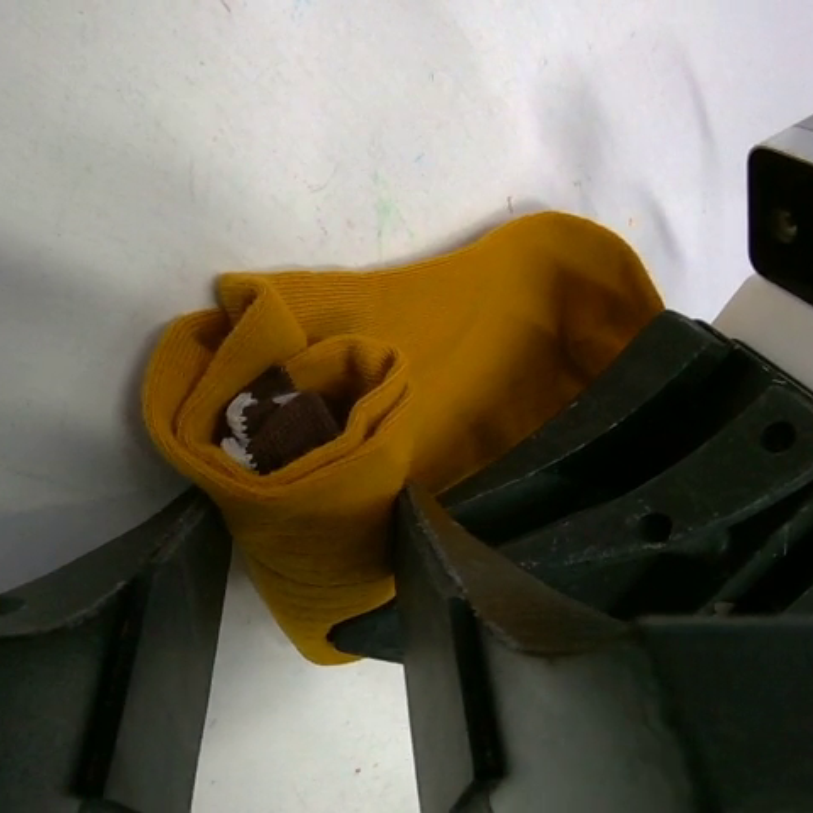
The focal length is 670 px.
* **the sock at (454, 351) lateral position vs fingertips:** 40 millimeters right
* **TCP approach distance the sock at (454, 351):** 58 millimeters
